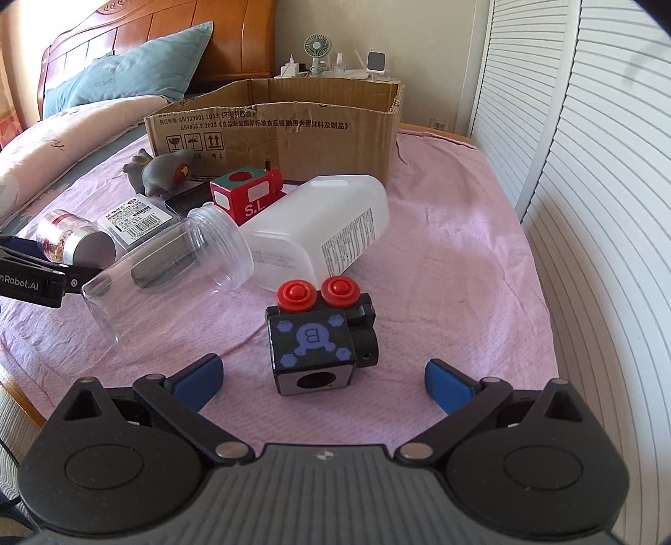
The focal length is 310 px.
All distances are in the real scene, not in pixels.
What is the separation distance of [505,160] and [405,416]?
0.914 m

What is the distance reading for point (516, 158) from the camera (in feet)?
2.227

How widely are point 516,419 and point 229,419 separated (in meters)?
0.119

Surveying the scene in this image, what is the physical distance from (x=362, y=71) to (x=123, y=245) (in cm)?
121.5

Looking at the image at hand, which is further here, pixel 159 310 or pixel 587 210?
pixel 587 210

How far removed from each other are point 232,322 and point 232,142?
183 millimetres

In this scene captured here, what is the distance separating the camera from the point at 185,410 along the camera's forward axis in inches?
2.75

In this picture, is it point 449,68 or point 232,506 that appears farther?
point 449,68

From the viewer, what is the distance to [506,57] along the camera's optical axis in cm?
67.2

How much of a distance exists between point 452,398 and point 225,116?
0.906 feet

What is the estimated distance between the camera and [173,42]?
81.9 centimetres

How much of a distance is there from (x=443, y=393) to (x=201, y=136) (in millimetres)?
292

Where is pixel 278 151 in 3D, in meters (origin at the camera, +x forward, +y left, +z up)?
(0.261, 0.043, 0.122)

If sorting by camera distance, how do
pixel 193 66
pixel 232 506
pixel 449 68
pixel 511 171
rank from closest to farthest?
pixel 232 506, pixel 511 171, pixel 193 66, pixel 449 68

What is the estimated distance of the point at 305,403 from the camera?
14.0 cm

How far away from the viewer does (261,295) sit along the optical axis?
187 millimetres

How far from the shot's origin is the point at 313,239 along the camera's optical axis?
6.12 inches

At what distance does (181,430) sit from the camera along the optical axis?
61 millimetres

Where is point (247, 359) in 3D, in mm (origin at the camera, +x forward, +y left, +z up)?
(155, 40, -37)

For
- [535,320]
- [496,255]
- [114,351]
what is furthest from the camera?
[496,255]

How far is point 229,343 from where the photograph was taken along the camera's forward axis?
0.161 m

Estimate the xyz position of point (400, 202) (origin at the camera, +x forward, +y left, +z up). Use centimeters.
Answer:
(26.8, -6.7, 7.7)

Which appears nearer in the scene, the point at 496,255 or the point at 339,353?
the point at 339,353
